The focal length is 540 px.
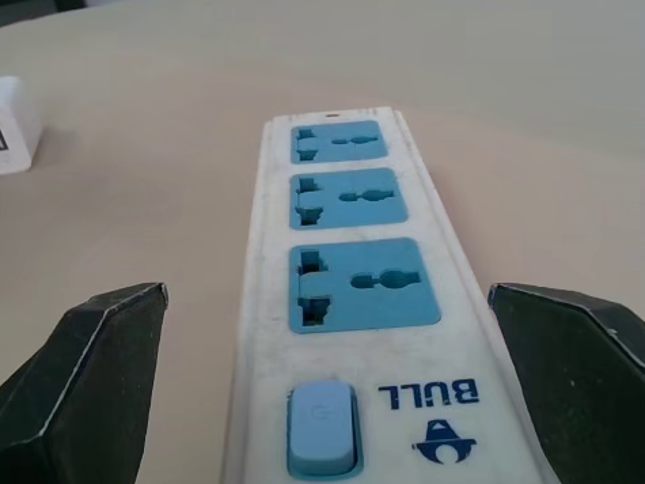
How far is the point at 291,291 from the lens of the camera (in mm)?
125

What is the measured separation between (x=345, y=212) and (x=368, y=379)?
0.202 ft

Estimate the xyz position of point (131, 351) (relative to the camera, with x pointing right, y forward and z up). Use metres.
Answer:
(-0.030, 0.083, -0.017)

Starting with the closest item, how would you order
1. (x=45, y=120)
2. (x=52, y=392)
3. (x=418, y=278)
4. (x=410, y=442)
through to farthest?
(x=52, y=392)
(x=410, y=442)
(x=418, y=278)
(x=45, y=120)

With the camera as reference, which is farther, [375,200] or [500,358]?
[375,200]

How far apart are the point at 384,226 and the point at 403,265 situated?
0.058ft

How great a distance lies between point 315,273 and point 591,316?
6.6 centimetres

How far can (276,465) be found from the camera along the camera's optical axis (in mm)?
87

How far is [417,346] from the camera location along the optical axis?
0.11 m

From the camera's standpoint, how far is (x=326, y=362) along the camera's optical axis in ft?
0.35

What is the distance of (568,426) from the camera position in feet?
0.27

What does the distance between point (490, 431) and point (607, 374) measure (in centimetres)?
2.5

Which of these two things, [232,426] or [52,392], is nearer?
[52,392]

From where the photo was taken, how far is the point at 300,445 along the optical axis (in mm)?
86

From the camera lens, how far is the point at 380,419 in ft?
0.31

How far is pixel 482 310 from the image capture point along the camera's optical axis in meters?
0.12

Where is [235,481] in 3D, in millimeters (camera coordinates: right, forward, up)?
(-14, 86, -39)

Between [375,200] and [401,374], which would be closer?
[401,374]

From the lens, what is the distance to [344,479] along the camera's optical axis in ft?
0.28

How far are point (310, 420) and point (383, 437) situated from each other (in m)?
0.01

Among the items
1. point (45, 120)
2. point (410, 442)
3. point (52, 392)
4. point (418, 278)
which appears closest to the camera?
point (52, 392)

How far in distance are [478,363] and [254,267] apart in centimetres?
5.9

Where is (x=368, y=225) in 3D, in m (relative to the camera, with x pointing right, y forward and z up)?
(0.012, 0.146, 0.005)
